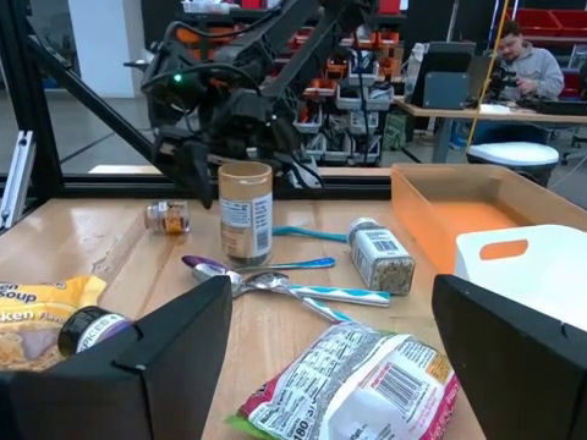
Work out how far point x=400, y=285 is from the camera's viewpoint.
Somewhere near 40.2 cm.
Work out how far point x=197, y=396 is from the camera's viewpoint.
Somewhere near 8.0 cm.
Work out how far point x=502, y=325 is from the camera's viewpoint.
Somewhere near 7.5 cm.
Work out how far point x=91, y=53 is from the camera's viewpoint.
Somewhere near 463.1 cm.
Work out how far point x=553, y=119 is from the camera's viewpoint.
Somewhere near 208.5 cm.
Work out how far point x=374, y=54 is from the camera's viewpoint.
Somewhere near 204.3 cm.
